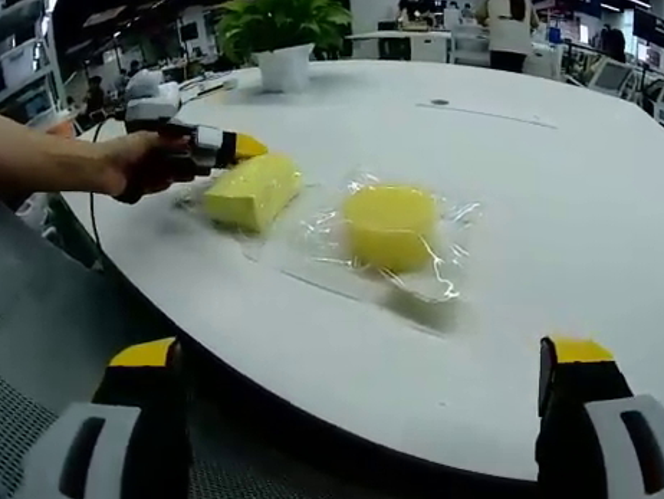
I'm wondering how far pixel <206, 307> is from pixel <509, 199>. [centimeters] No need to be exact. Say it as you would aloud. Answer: thirty-two centimetres
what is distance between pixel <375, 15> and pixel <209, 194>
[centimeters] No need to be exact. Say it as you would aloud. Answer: five hundred sixty-five centimetres
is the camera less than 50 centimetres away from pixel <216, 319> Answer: yes
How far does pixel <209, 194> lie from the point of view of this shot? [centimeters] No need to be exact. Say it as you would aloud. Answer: thirty centimetres
